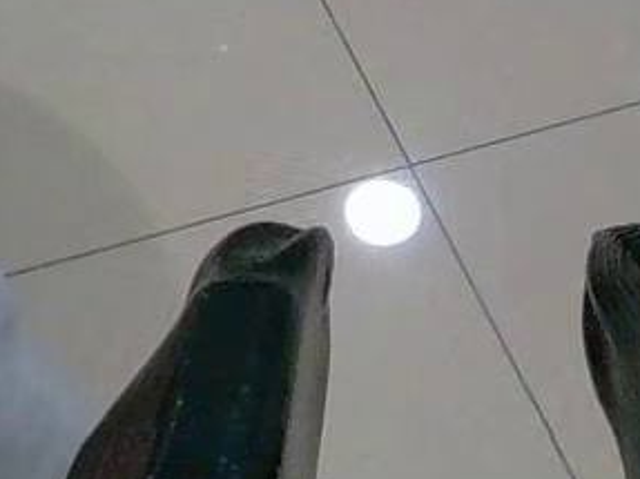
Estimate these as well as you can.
By my estimate, pixel 516,359 is 87.9 centimetres from the camera.
Pixel 212,221 lies at roughly 94.5 centimetres from the camera.
Pixel 377,246 is at a depth of 93.8 centimetres.
Pixel 502,116 lies at roughly 103.2 centimetres from the camera.
From where the picture was taken, pixel 585,134 is about 102.2 centimetres away.
The camera is separated from pixel 476,243 by 94.4 centimetres.
Going straight from pixel 212,221 to pixel 516,359 covers 33.5 centimetres.
The estimated depth of pixel 491,92 from the camera is 105.2 centimetres.
